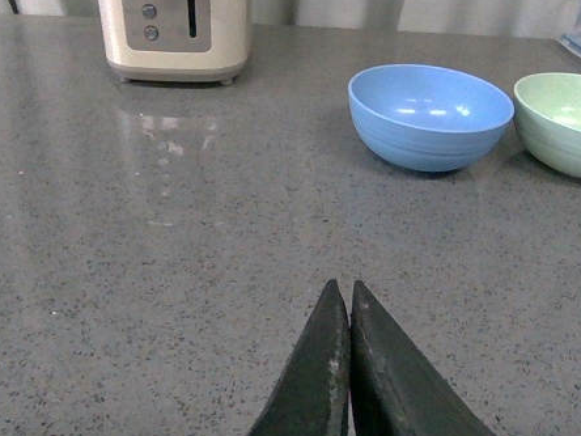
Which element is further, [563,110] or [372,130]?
[563,110]

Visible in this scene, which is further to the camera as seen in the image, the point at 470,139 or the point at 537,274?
the point at 470,139

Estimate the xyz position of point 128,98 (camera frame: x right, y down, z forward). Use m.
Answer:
(-0.165, -0.121, 0.525)

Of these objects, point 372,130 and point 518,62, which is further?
point 518,62

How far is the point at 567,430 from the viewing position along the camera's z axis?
246 millimetres

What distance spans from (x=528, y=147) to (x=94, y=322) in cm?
35.9

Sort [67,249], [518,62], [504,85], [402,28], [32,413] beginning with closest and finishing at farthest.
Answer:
[32,413] < [67,249] < [504,85] < [518,62] < [402,28]

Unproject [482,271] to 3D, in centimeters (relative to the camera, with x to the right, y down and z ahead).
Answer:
(12.2, 3.4, 33.4)

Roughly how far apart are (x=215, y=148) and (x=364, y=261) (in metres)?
0.18

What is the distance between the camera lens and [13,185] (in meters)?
0.39

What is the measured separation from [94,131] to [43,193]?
0.10m

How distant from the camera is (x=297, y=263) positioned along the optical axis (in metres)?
0.33

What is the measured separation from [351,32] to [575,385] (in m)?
0.61

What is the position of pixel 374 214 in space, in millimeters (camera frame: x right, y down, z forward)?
(61, -3, 378)

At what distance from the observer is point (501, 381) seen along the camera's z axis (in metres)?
0.27

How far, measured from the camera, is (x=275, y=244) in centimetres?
34.6

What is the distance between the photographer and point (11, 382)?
0.25 m

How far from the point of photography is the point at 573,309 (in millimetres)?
310

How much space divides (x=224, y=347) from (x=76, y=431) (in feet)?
0.26

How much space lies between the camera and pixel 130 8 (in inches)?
19.16

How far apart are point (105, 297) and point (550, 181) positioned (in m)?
0.35

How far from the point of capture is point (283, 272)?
0.32 m

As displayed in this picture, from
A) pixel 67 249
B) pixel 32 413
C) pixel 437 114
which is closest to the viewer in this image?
pixel 32 413
